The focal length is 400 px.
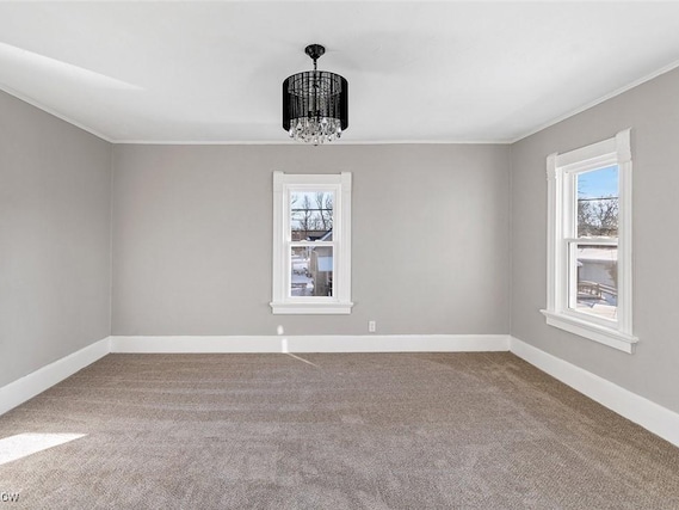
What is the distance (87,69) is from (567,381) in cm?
456

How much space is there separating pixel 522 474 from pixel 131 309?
4.19m

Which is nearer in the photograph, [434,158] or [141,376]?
[141,376]

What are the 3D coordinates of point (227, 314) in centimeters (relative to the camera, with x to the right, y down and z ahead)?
(-131, 70, 462)

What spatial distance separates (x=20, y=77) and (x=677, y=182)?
446 cm

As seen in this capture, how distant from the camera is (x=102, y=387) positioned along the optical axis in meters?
3.48

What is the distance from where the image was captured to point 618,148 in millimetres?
3024

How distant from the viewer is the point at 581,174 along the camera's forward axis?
3.65 metres

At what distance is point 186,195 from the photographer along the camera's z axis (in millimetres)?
4578

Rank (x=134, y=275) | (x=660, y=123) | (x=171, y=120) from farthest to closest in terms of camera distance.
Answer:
1. (x=134, y=275)
2. (x=171, y=120)
3. (x=660, y=123)

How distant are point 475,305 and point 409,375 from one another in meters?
1.37

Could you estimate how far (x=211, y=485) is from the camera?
2115 mm

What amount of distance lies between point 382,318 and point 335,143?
210 centimetres

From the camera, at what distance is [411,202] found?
465 centimetres

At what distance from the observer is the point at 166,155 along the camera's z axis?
15.0 feet

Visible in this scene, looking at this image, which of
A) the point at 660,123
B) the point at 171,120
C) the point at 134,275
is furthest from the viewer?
the point at 134,275

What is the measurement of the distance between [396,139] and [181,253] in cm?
280

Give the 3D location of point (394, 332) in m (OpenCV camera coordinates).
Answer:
(0.64, 0.91, 4.68)

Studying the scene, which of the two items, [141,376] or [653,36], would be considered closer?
[653,36]

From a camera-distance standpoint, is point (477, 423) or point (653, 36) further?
point (477, 423)

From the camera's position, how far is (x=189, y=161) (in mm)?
4574

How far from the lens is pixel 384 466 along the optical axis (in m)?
2.31

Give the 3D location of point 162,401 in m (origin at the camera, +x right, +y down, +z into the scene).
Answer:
(-1.43, 1.19, 3.20)
